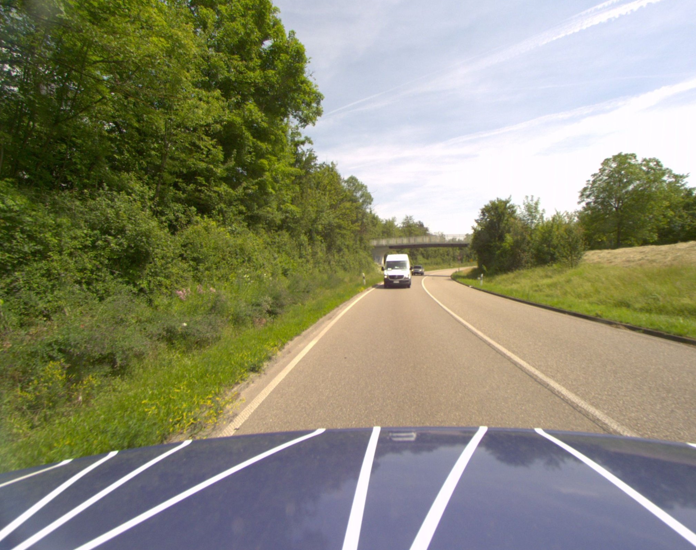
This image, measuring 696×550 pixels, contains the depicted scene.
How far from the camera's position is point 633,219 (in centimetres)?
2788

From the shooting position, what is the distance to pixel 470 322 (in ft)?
29.1

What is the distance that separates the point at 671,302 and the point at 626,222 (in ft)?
94.7

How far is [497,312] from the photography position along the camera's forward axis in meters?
10.8

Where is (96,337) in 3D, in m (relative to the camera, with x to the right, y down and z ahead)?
(-3.90, 0.97, 5.38)

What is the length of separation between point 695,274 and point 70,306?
1730cm

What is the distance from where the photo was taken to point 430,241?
5091 cm

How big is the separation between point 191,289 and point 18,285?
3.58 m

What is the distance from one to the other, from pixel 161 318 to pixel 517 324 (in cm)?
888

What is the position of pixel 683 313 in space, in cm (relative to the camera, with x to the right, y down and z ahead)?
(940, 108, 794)

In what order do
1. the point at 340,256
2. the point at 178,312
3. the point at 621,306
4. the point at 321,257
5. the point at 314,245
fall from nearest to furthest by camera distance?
the point at 178,312 < the point at 621,306 < the point at 321,257 < the point at 314,245 < the point at 340,256

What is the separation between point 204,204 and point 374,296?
9265 mm

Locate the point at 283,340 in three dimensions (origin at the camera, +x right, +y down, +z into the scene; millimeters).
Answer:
(-1326, 1379, 6840)

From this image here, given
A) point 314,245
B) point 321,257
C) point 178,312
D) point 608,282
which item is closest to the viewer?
point 178,312

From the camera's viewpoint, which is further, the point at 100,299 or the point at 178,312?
the point at 178,312

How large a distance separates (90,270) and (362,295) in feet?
44.3

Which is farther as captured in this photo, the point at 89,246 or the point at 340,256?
the point at 340,256

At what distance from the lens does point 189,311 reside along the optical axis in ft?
25.9

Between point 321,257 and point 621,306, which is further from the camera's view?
point 321,257

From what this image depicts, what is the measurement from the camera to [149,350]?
5.58 metres

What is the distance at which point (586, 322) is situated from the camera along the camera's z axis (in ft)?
28.2

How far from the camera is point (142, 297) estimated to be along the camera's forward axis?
24.8ft

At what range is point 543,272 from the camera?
21966mm
